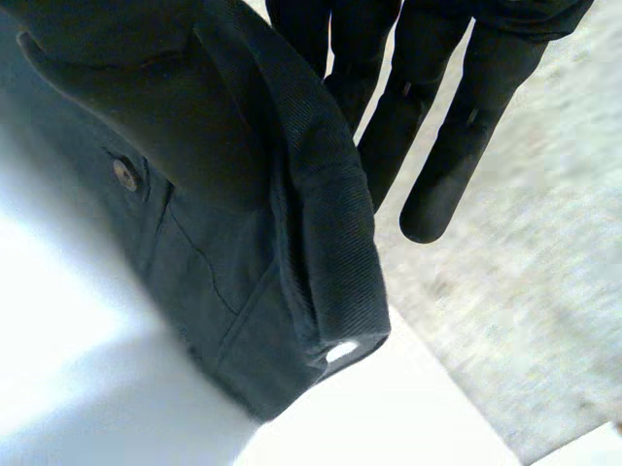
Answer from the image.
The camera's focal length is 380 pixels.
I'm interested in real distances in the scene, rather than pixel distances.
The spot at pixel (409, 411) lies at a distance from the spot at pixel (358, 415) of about 4 in.
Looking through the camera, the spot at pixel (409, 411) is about 14 in away.
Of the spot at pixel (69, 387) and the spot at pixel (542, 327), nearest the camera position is the spot at pixel (69, 387).
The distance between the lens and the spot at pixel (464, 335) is 19 in.
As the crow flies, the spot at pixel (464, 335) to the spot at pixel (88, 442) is 18 in.
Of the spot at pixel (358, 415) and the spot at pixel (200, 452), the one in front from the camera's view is the spot at pixel (200, 452).
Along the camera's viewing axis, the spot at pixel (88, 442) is 6 in out.
